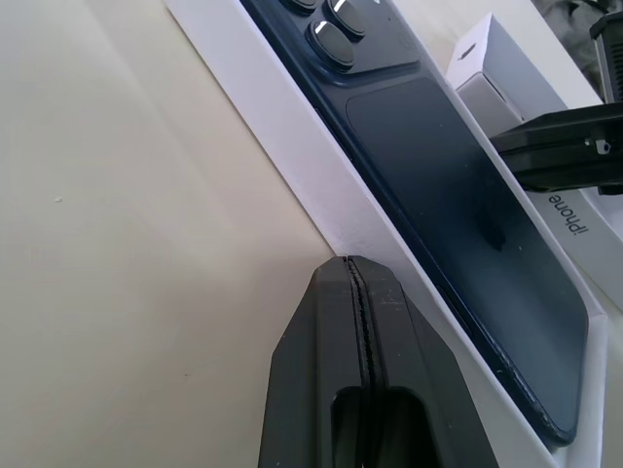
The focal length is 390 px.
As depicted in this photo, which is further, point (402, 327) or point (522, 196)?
point (522, 196)

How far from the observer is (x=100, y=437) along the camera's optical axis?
6.8 cm

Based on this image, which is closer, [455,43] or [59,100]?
[59,100]

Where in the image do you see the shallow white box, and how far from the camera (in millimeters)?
(291, 123), 95 millimeters

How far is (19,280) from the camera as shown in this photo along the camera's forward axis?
0.229 feet

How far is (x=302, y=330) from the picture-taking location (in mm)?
68

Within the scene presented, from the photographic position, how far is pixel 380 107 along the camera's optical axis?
0.106 metres

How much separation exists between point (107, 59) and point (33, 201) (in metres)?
0.045

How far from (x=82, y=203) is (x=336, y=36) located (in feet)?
0.249

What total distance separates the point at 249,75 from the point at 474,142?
0.085 metres

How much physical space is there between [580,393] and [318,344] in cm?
9.3

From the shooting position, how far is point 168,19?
0.116m

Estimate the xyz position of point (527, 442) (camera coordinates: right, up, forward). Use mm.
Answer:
(49, -47, 86)

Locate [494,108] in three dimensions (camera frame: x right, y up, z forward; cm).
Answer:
(9.7, 6.7, 19.9)

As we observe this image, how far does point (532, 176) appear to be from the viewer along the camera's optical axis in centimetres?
16.3

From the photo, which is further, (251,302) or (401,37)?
(401,37)

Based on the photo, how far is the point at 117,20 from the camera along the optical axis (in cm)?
10.5

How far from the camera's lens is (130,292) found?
7.9 centimetres
